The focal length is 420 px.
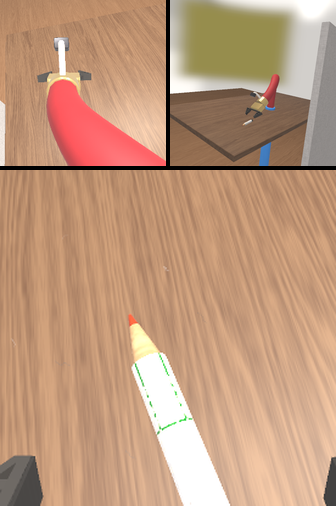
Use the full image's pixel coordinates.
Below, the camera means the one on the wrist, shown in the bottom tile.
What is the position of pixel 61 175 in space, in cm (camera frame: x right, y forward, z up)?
(-6.5, 25.1, 9.9)

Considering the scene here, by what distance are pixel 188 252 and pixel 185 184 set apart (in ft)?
0.16

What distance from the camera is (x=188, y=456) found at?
0.529 feet

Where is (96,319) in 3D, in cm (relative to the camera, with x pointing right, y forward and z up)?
(-3.5, 20.8, 1.0)

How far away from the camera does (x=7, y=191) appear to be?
0.25 metres

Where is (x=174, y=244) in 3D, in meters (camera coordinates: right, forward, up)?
(0.004, 0.222, 0.050)

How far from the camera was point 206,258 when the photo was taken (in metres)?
0.22

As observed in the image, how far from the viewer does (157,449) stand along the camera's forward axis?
180 millimetres

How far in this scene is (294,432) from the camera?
176 millimetres

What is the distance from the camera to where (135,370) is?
181 mm

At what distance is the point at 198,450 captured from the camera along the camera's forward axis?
0.16 m

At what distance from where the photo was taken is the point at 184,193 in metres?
0.23

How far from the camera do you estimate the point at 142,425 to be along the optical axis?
0.606 ft
